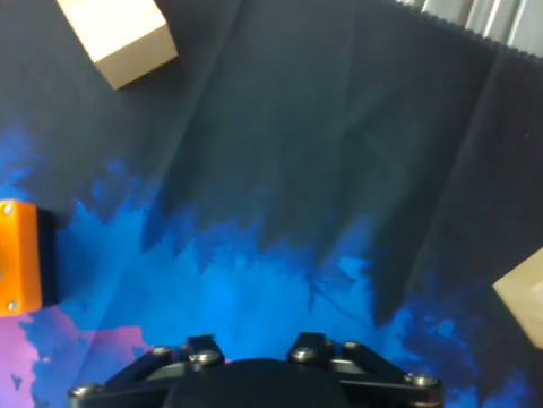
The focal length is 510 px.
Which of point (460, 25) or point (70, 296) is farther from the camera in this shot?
point (460, 25)

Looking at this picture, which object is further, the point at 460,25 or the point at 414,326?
the point at 460,25

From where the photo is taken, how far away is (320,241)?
1.361ft

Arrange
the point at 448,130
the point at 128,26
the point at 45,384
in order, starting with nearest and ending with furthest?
the point at 128,26, the point at 45,384, the point at 448,130

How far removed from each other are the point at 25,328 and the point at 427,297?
31.7cm

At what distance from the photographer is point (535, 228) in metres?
0.421

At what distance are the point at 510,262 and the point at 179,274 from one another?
10.51 inches

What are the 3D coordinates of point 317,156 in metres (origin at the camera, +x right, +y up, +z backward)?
(0.038, 0.039, -0.423)

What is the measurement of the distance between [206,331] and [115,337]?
0.071m

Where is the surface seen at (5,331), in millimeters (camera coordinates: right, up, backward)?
(-207, -99, -398)

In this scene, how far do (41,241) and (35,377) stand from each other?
0.342ft

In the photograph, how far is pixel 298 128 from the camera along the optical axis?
42.5 centimetres

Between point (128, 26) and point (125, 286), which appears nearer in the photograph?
point (128, 26)

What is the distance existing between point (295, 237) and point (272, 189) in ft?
0.142

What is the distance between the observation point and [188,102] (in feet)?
1.392

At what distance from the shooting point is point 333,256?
41.4 cm

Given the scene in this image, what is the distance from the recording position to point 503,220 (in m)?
0.421

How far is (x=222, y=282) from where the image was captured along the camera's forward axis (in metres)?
0.409

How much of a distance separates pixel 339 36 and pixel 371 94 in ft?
0.186

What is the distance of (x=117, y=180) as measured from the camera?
1.360ft

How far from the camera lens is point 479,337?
409mm

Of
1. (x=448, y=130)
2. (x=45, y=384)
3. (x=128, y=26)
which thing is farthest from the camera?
(x=448, y=130)

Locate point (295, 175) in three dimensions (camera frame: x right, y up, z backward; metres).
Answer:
(0.020, 0.024, -0.421)
